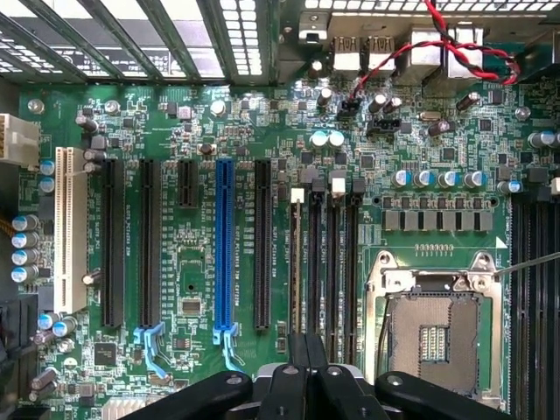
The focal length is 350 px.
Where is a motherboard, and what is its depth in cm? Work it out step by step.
Pixel: (214, 222)
Endpoints: (19, 254), (512, 242)
Span in the image = sqrt((512 - 19)**2 + (254 - 242)**2) = 493 px
Actual span ~ 27.0 cm
Depth = focal length * actual span / span in the image = 350 * 27.0 / 493 = 19.2 cm
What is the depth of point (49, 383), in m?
0.186
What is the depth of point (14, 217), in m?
0.187
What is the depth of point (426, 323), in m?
0.191
